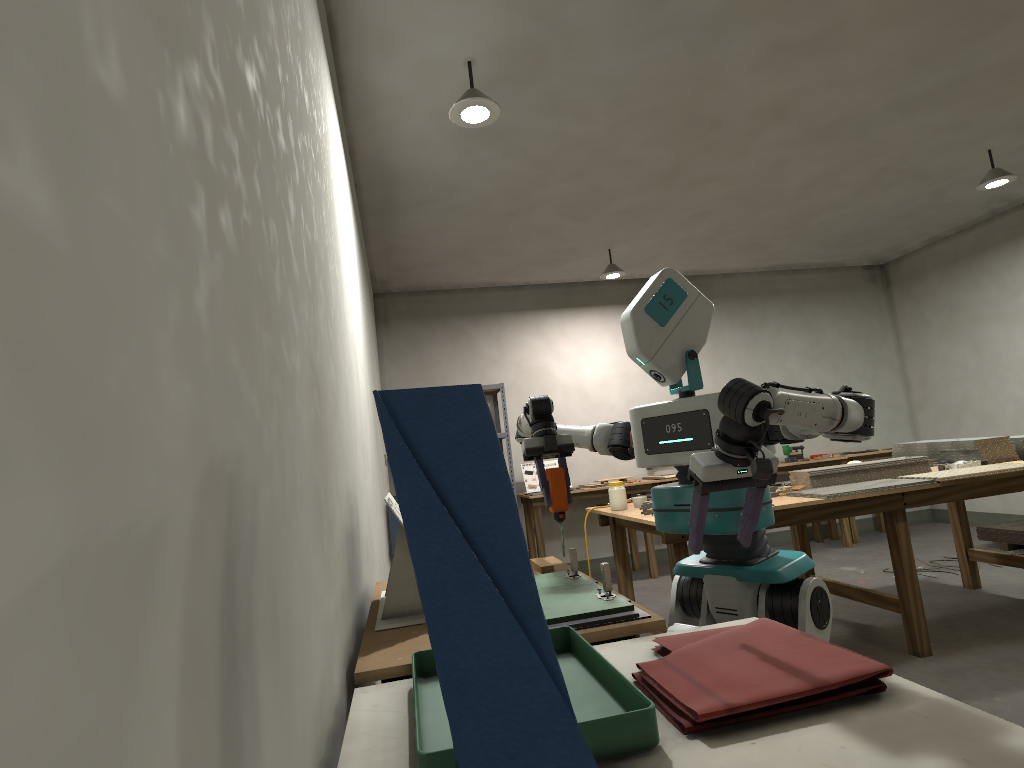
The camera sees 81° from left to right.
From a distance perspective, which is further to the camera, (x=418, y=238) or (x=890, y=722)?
(x=418, y=238)

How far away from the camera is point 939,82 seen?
3.09m

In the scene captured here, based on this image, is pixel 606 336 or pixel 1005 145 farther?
pixel 606 336

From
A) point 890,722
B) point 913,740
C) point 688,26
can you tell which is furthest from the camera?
point 688,26

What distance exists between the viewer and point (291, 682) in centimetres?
60.0

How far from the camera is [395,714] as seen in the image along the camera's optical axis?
850 mm

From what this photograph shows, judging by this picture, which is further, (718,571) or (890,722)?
(718,571)

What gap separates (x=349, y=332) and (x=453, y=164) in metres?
1.81

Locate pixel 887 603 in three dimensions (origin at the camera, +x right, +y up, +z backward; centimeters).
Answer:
(188.2, -110.0, -301.3)

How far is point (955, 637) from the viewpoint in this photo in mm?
3035

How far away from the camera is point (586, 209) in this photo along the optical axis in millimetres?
4200

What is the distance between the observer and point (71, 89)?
0.861ft

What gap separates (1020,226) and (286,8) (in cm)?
633.5

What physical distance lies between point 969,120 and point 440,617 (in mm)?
4466

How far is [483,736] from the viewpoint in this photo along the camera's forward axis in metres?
0.43

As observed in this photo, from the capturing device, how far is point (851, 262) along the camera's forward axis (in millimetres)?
6404

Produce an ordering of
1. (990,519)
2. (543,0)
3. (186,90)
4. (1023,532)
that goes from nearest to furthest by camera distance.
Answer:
(186,90)
(543,0)
(1023,532)
(990,519)

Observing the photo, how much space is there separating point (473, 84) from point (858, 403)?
6.862ft

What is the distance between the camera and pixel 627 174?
3731mm

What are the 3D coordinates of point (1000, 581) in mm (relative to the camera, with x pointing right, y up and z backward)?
(3172, -1283, -3905)

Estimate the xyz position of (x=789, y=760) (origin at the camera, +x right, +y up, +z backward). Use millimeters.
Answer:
(285, -387, -618)

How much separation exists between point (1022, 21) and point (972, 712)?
3.31 metres
